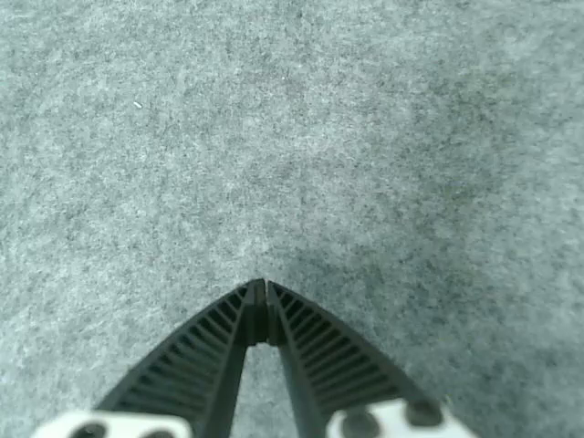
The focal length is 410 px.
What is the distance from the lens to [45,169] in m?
0.179

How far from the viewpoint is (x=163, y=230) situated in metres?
0.164

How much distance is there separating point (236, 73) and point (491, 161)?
0.109 metres

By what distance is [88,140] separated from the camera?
0.180m

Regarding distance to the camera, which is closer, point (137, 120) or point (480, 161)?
point (480, 161)

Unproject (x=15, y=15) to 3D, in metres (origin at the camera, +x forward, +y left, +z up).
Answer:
(0.206, 0.139, 0.103)

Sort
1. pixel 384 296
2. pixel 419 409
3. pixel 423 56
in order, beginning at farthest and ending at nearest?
pixel 423 56 > pixel 384 296 > pixel 419 409

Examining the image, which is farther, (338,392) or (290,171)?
(290,171)

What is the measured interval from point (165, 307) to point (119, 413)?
0.261ft

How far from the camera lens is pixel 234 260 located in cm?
15.7

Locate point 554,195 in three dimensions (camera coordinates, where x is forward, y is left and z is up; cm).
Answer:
(14.6, -9.3, 0.9)

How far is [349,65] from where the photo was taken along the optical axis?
0.171 m

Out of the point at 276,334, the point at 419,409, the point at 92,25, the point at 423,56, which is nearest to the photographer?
the point at 419,409

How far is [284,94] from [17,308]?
0.138 meters

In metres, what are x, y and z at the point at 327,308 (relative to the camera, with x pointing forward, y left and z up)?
(0.147, -0.013, -0.032)

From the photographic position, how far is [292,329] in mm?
110

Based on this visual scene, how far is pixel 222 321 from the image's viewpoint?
11.3 centimetres

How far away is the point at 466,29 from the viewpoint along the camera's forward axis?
16.7cm

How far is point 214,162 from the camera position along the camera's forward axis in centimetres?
16.9

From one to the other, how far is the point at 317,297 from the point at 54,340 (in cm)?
10.2

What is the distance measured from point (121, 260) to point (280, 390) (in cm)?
7.9

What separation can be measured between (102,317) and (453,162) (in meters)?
0.145
